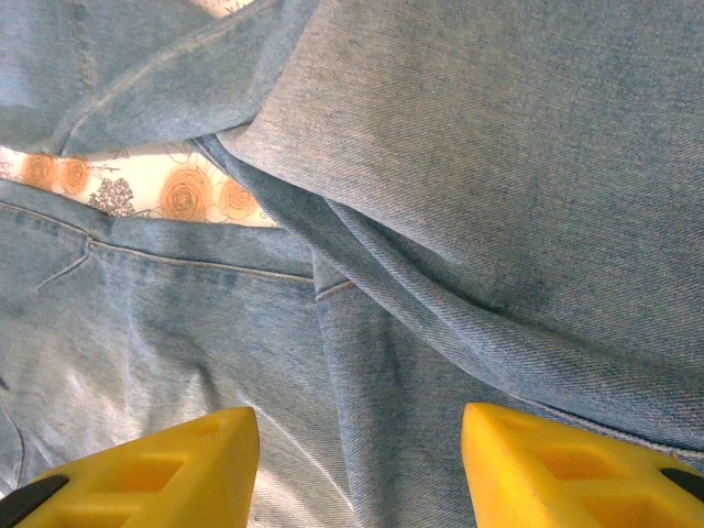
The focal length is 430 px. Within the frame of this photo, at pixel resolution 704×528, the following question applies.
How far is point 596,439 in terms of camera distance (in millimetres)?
72

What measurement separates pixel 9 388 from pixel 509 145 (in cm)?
37.9

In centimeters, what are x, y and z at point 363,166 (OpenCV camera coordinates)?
(0.3, -3.6, 16.0)

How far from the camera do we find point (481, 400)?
19.0 centimetres

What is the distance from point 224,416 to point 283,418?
152mm

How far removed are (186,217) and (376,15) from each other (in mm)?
163

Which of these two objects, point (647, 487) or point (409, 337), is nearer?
point (647, 487)

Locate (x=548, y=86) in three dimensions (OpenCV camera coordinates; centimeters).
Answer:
(7.5, -6.9, 16.6)

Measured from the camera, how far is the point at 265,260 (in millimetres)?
236

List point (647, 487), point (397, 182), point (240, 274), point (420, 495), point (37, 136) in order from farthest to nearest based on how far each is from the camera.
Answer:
point (37, 136)
point (240, 274)
point (420, 495)
point (397, 182)
point (647, 487)

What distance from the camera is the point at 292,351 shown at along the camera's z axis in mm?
228

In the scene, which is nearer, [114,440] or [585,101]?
[585,101]

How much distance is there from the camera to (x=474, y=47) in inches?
6.47

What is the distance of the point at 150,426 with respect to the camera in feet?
0.862

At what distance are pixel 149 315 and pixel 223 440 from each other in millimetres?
220

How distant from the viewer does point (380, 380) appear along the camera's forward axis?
7.85 inches

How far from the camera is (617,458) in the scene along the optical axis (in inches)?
2.61
